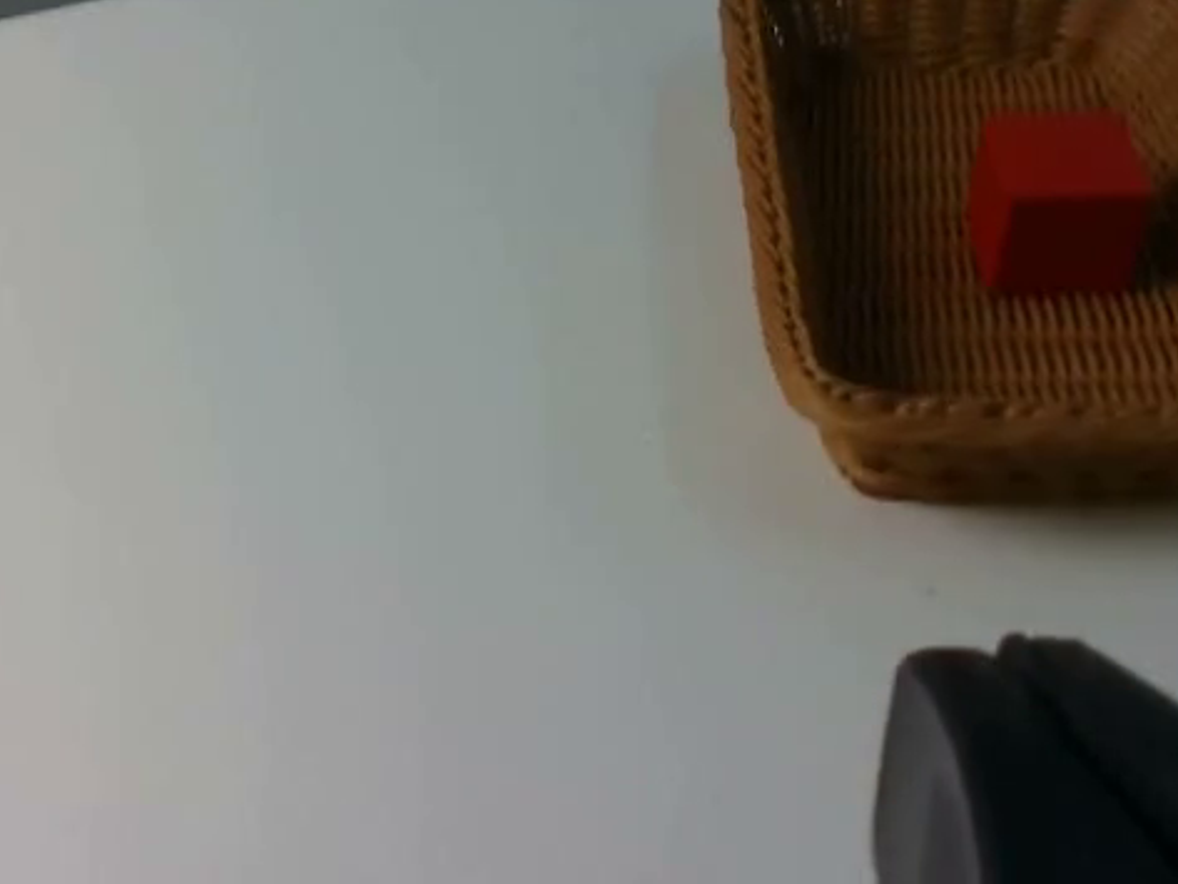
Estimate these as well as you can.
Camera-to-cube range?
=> 547 millimeters
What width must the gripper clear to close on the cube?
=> 66 millimeters
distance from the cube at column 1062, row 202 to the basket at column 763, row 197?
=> 103 millimeters
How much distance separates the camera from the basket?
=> 561 millimeters
